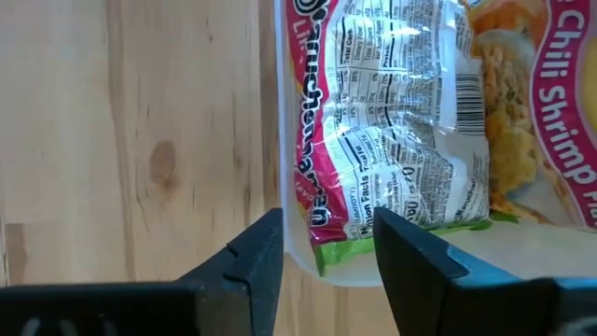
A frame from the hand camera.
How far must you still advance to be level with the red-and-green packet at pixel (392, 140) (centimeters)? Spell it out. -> three centimetres
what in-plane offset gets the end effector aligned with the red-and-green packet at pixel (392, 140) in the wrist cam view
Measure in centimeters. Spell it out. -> right three centimetres, up two centimetres
